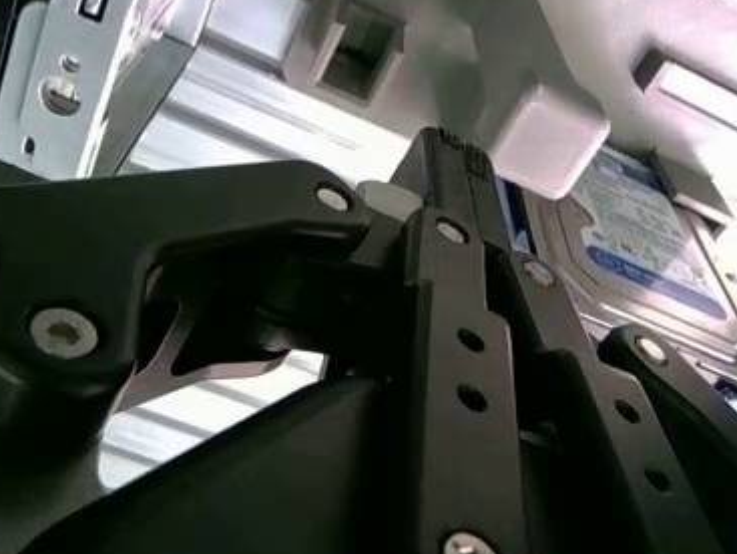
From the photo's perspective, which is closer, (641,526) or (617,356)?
(641,526)

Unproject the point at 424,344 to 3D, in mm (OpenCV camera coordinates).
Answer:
(6, 8, 91)

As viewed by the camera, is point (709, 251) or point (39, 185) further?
point (709, 251)

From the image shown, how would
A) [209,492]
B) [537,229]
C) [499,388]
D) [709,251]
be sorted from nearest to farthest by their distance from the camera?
[209,492]
[499,388]
[537,229]
[709,251]

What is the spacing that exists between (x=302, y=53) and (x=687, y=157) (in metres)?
0.185

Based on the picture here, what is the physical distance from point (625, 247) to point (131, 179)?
8.55 inches

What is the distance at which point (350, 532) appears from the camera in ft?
0.236

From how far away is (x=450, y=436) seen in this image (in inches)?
3.10

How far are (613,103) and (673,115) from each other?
28 millimetres

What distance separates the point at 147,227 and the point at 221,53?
0.916 ft

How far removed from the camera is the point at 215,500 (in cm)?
6.9

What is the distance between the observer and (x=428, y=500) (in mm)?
70

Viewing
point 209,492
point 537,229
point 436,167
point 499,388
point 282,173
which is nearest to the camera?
point 209,492

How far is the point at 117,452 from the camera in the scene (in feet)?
1.645

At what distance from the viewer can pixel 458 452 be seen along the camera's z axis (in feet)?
0.254

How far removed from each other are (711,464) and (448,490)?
5.1 cm

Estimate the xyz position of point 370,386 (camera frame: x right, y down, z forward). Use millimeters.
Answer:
(0, 12, 92)

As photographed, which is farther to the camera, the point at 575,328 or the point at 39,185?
the point at 575,328

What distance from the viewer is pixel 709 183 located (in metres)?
0.361

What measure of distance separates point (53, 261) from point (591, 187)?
0.258 meters

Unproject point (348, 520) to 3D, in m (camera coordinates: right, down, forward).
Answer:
(-0.002, 0.022, 0.073)

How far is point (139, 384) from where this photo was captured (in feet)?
0.322

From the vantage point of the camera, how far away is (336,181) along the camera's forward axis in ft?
0.402
